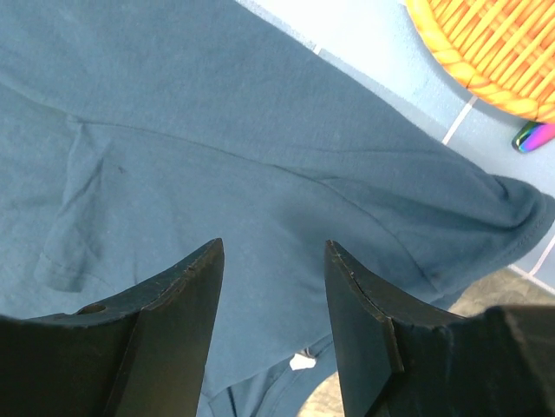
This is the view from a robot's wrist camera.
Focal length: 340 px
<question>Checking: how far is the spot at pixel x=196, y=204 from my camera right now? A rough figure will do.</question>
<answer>Looks like 0.21 m.</answer>
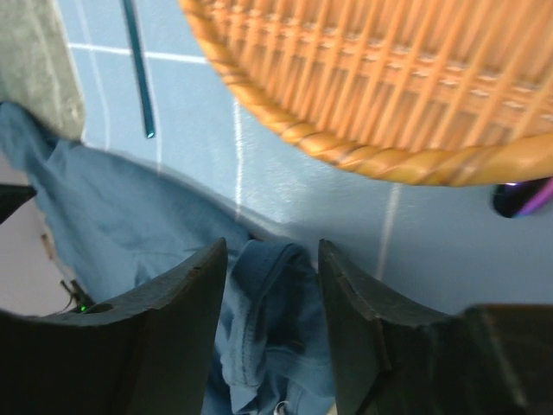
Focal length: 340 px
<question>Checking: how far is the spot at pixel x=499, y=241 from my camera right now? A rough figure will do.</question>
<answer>Looks like 0.10 m.</answer>
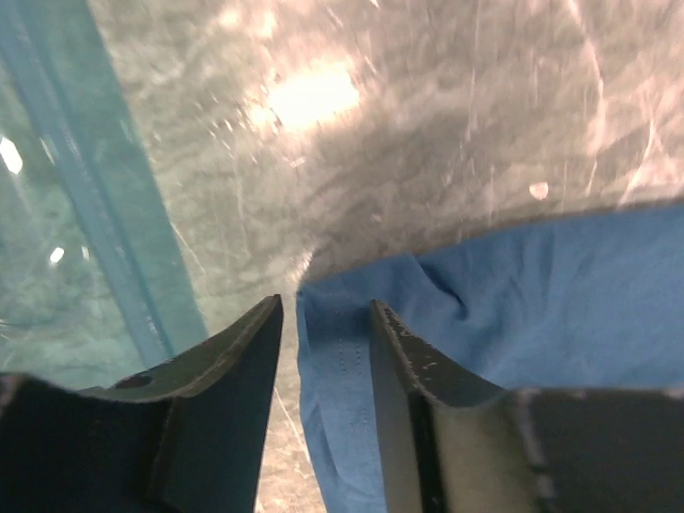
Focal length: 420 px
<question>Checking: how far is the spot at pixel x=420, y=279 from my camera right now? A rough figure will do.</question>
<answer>Looks like 0.18 m.</answer>
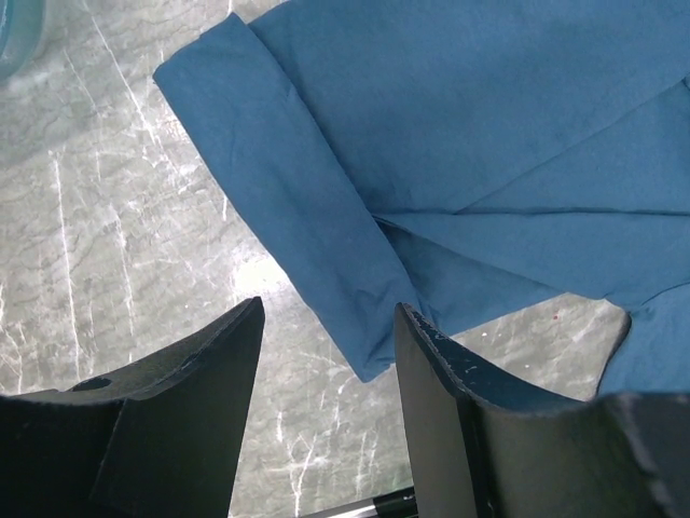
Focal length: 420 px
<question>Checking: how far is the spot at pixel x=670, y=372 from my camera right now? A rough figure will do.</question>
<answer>Looks like 0.31 m.</answer>
